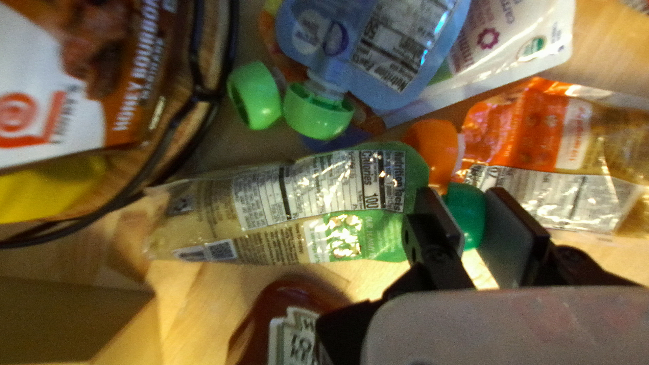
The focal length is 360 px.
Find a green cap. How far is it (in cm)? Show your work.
Location: (253, 91)
Edges: (240, 66), (271, 124)
Apparent size = √((271 − 240)² + (124 − 66)²) = 66 px
Actual size ≈ 2.9 cm
Depth = focal length × actual size ÷ apparent size = 360 × 2.9 ÷ 66 = 15.8 cm
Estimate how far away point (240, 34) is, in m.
0.175
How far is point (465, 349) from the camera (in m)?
0.068
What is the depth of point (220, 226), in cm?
17.2
